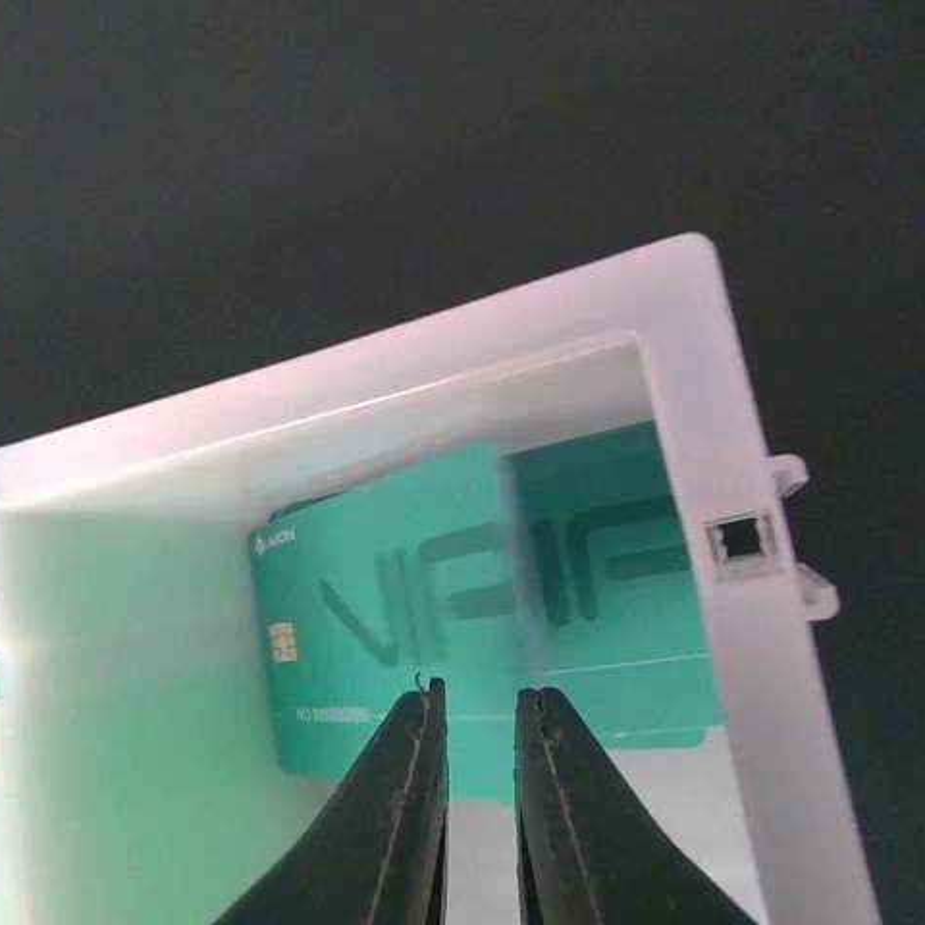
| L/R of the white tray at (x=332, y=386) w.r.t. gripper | Left. |
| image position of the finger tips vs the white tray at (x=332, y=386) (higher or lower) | Lower. |
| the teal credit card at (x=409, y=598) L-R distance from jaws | 12 mm left. |
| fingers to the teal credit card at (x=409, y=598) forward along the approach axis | 39 mm. |
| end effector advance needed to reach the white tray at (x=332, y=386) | 21 mm. |
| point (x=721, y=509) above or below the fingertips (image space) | Above. |
